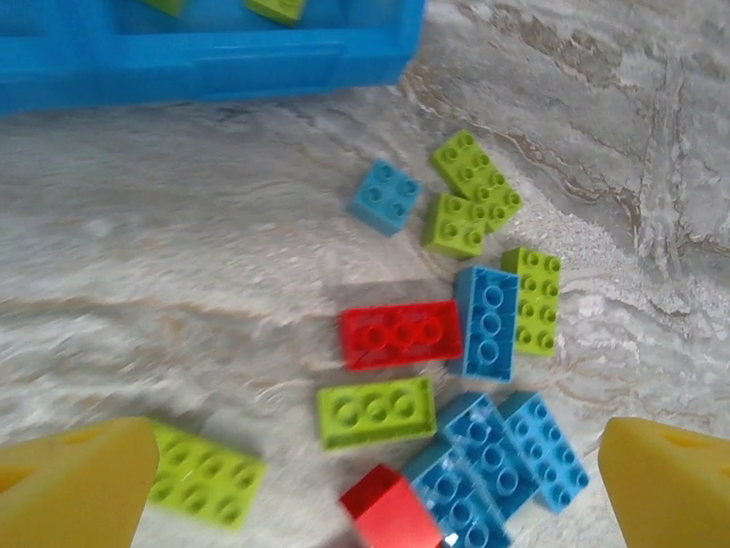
For this image, determine the depth of the surface at (x=181, y=25). (Unit: centimeters)
Answer: 24.9
Tell me the distance between the camera and the surface at (x=690, y=465). (Unit: centimeters)
Answer: 6.8
is the green brick at (x=376, y=412) closer than 20 centimeters to the camera
Write 1 for yes and 0 for no.
Answer: 0
The surface at (x=126, y=528) nearer to the lens than the surface at (x=576, y=321)? Write 1 for yes and 0 for no.
Answer: 1
Compared with the surface at (x=378, y=139), is the surface at (x=18, y=324) farther from the camera? Write 1 for yes and 0 for no.
Answer: 0
